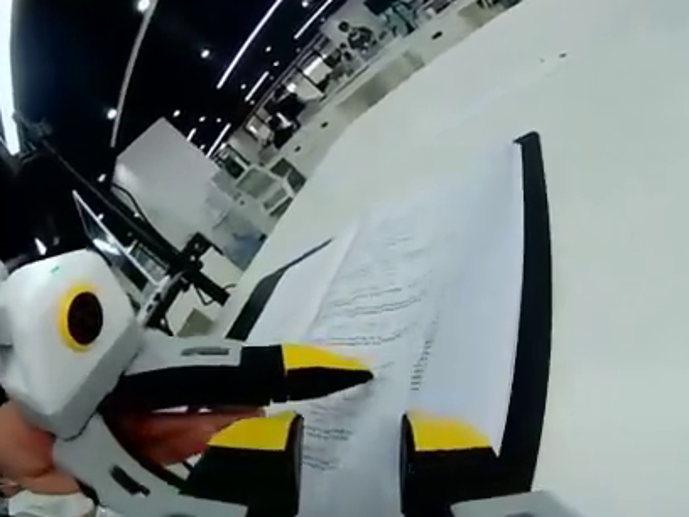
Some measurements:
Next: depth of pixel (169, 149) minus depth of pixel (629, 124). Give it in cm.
It's 419.0 centimetres farther away.

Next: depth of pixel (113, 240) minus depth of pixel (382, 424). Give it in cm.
It's 37.0 centimetres farther away.

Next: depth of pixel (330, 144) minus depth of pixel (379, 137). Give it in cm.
It's 203.0 centimetres farther away.

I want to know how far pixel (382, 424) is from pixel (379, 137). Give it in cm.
Straight line: 59.7 centimetres.

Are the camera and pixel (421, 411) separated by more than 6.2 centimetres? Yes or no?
yes

